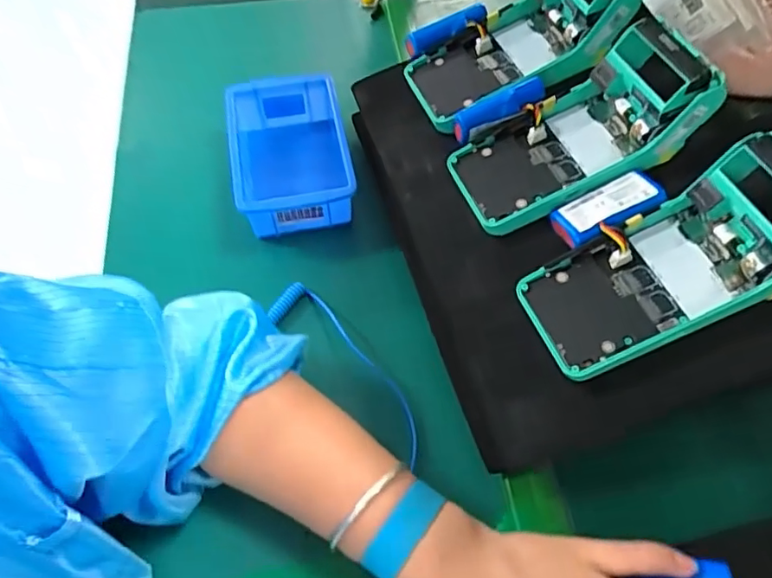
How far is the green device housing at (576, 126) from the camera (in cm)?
38.3
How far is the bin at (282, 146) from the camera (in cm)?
48.7
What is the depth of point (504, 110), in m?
0.394
